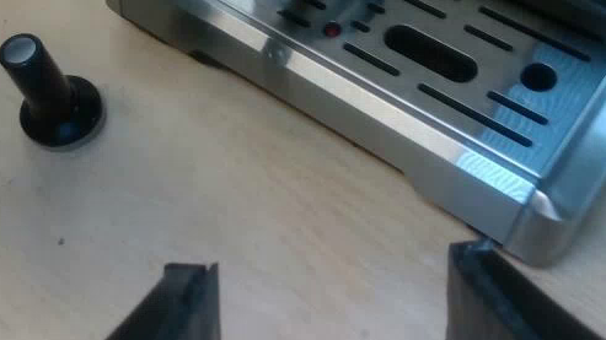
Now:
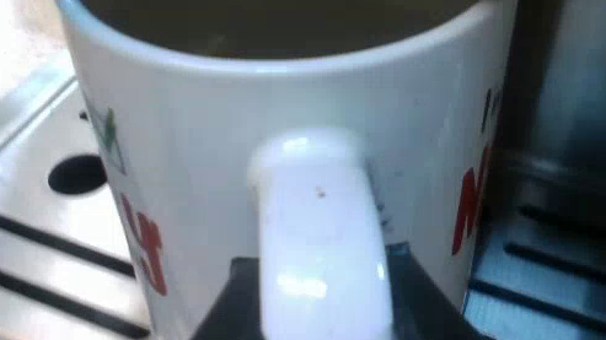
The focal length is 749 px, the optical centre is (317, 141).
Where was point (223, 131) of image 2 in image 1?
out of view
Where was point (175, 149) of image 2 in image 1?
out of view
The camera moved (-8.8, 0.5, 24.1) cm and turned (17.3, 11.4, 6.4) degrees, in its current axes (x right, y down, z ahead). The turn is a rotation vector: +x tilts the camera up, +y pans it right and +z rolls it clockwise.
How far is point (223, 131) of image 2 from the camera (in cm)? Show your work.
In image 1: out of view, so can't triangulate
Estimated depth ≈ 11.4 cm
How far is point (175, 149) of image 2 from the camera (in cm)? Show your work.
In image 1: out of view, so can't triangulate
Estimated depth ≈ 11.9 cm
